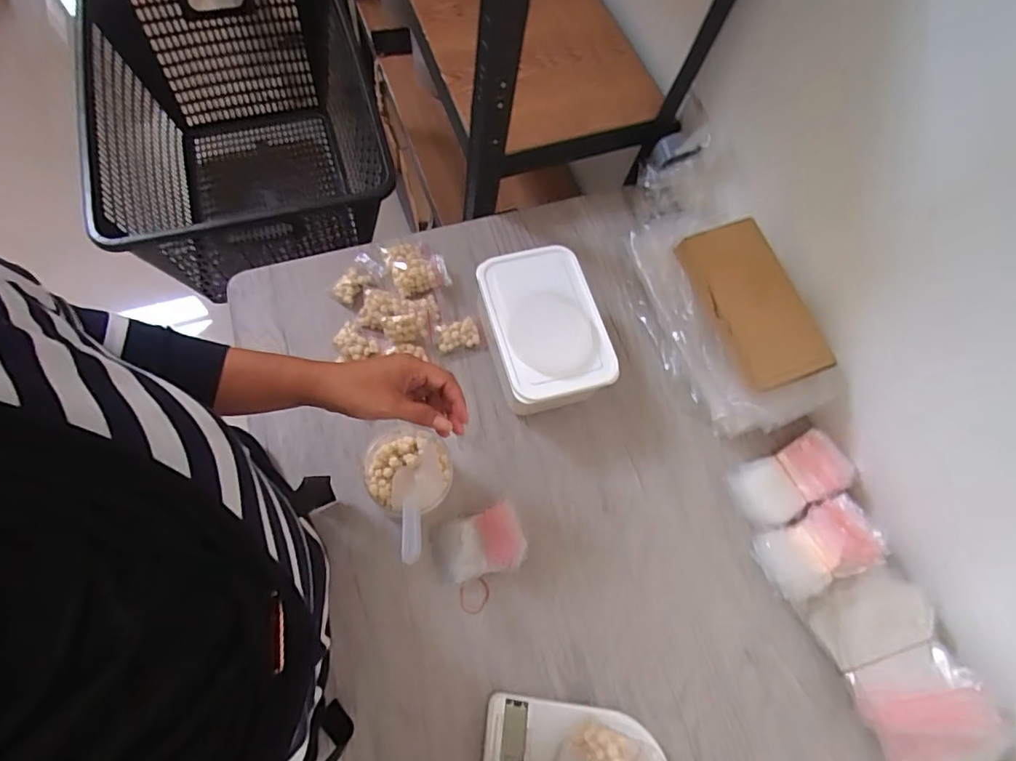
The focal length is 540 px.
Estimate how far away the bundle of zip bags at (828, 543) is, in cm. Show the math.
Opposite edges: (766, 577), (873, 523)
Physical span ≈ 13.6 cm
Span in pixels = √((873 - 766)² + (577 - 523)²) = 120 px
Depth = focal length · physical span / span in pixels = 540 · 13.6 / 120 = 61.2 cm
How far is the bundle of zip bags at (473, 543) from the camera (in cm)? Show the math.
Opposite edges: (434, 560), (522, 530)
Physical span ≈ 10.4 cm
Span in pixels = √((522 - 434)² + (560 - 530)²) = 93 px
Depth = focal length · physical span / span in pixels = 540 · 10.4 / 93 = 60.4 cm
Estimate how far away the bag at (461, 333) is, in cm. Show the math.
Opposite edges: (433, 340), (481, 330)
Physical span ≈ 6.6 cm
Span in pixels = √((481 - 433)² + (340 - 330)²) = 49 px
Depth = focal length · physical span / span in pixels = 540 · 6.6 / 49 = 72.7 cm
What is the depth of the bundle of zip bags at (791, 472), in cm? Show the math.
Opposite edges: (739, 507), (843, 453)
Physical span ≈ 14.2 cm
Span in pixels = √((843 - 739)² + (507 - 453)²) = 117 px
Depth = focal length · physical span / span in pixels = 540 · 14.2 / 117 = 65.5 cm
